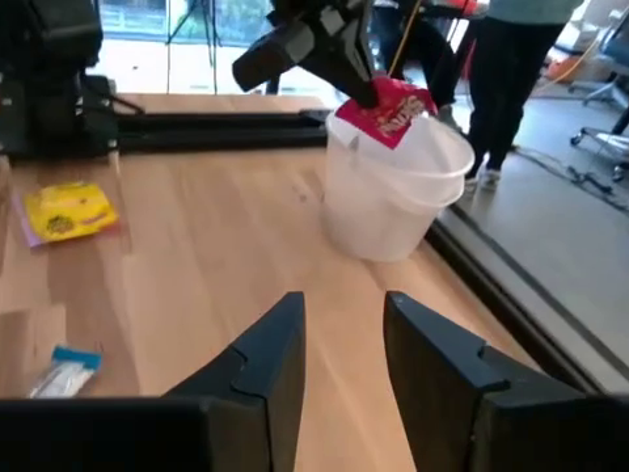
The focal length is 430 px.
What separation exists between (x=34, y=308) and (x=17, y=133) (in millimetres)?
235

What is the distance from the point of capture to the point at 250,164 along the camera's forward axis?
541 mm

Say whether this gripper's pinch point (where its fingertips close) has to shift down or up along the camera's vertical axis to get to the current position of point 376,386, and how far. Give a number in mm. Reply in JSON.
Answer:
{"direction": "down", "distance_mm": 96}

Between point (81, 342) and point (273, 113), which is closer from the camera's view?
point (81, 342)

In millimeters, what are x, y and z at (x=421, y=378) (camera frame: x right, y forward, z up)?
(20, 80, -27)

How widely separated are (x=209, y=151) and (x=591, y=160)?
340.3 centimetres

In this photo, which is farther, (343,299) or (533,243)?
(533,243)

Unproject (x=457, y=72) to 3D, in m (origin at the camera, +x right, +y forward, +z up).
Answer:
(0.992, 2.950, 1.129)

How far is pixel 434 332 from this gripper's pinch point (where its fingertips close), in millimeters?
31

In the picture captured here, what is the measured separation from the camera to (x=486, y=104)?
80.24 inches

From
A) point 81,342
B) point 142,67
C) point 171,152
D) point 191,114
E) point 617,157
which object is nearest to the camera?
point 81,342

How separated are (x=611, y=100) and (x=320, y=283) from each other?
5.143 meters

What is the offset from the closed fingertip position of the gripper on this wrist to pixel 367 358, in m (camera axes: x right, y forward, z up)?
(0.033, 0.236, -0.080)

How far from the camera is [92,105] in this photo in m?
0.511

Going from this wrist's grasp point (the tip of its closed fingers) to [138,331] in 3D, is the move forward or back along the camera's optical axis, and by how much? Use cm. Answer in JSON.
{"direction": "forward", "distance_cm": 21.2}

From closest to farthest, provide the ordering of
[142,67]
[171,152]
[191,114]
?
1. [171,152]
2. [191,114]
3. [142,67]

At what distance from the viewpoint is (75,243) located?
1.238ft

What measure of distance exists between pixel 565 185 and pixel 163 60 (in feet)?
9.297

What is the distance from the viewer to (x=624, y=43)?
12.612ft

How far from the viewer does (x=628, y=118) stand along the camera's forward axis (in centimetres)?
324.7

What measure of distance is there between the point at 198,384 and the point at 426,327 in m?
0.044

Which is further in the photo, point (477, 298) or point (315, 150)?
point (315, 150)

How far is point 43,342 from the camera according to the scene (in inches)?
11.75

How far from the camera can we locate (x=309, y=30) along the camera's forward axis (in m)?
0.275

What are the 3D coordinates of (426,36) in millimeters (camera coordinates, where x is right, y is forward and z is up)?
(719, 2735, 1283)

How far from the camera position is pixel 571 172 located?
2881 mm

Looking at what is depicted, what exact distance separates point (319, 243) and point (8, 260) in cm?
27.7
